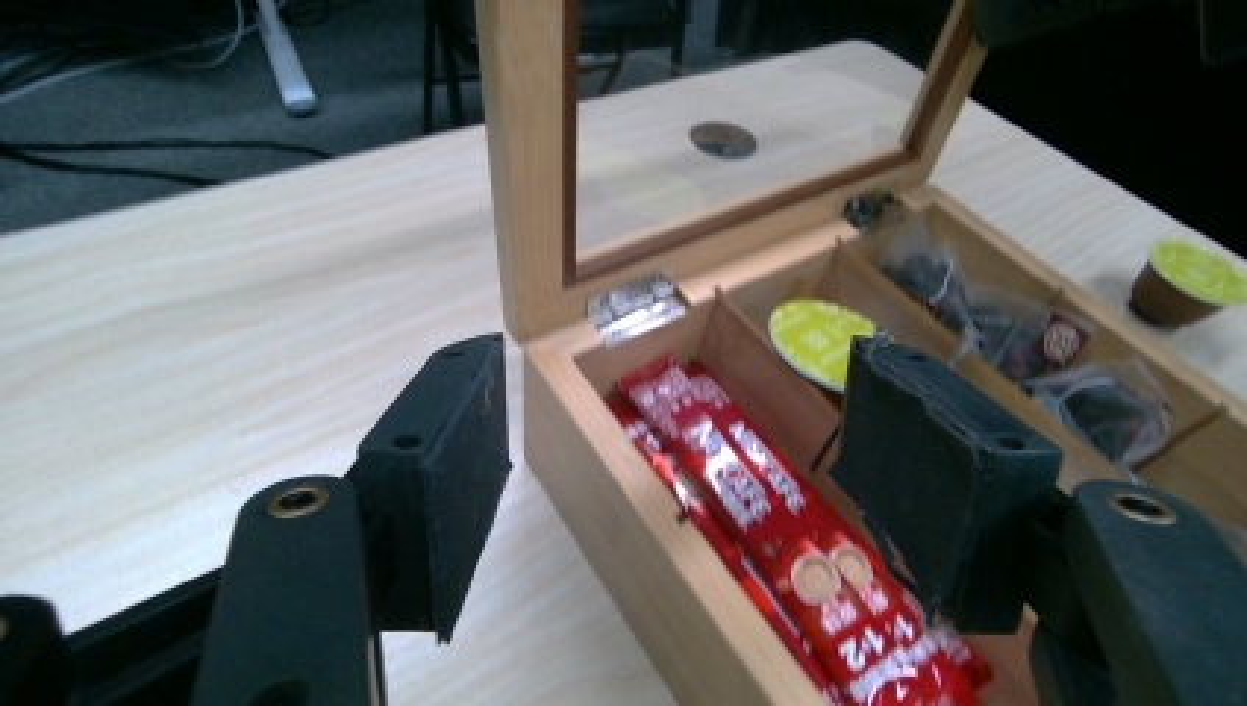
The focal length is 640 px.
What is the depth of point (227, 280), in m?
0.323
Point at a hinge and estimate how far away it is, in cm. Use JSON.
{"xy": [633, 307], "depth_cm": 24.0}
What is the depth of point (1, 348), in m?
0.283
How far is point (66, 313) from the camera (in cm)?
30.0
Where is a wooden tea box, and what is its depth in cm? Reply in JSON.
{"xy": [763, 245], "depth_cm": 26.9}
